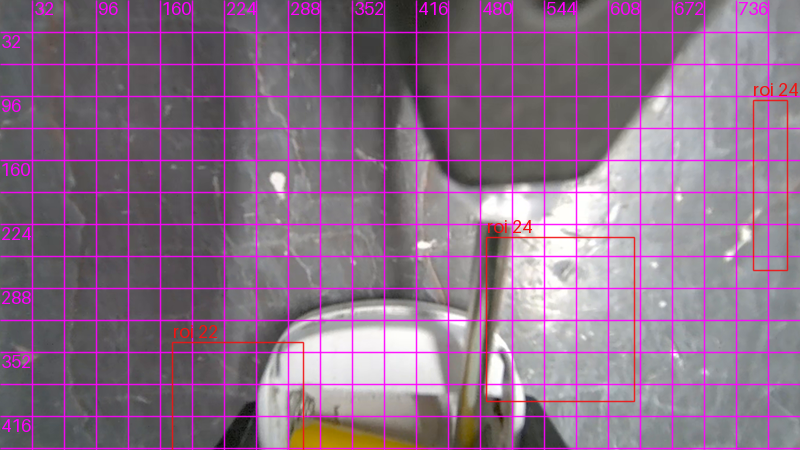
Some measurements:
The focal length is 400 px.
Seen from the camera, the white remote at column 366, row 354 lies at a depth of 7.9 cm.
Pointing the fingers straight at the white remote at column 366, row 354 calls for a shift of 0.3 cm left and 2.7 cm up.
